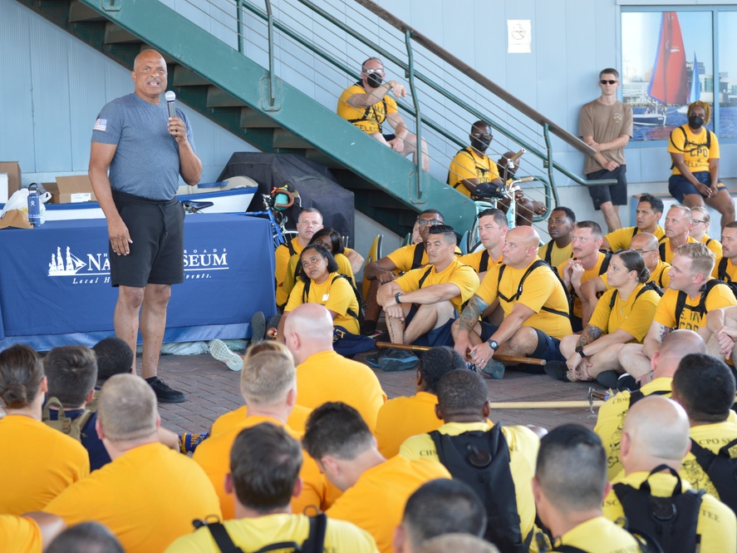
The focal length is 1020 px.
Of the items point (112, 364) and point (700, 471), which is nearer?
point (700, 471)

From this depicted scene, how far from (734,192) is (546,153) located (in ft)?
9.31

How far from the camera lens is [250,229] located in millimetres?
8975

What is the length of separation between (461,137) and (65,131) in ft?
16.4

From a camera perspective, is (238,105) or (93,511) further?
(238,105)

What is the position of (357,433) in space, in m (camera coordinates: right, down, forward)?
(-0.04, 0.52, 3.38)

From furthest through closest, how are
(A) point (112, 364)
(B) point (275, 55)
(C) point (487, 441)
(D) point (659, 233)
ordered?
(B) point (275, 55), (D) point (659, 233), (A) point (112, 364), (C) point (487, 441)

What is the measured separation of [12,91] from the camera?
11.2m

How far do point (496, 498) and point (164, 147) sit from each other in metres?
3.85

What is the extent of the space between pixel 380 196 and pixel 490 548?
33.3ft

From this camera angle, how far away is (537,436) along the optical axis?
412 cm

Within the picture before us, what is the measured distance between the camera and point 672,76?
569 inches

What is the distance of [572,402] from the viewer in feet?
21.8

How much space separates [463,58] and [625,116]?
230 cm

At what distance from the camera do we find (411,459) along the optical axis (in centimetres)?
351

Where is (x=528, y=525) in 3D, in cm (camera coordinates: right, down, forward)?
(62, 96, 393)

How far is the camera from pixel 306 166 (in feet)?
37.1

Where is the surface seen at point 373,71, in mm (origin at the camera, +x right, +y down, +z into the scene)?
(55, -2252, 11219)

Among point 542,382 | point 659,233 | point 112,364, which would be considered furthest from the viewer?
point 659,233

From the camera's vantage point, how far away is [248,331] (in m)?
9.01

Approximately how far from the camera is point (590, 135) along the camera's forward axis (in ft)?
44.1

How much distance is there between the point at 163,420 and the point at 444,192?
5439mm

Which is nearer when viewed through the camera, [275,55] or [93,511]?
[93,511]
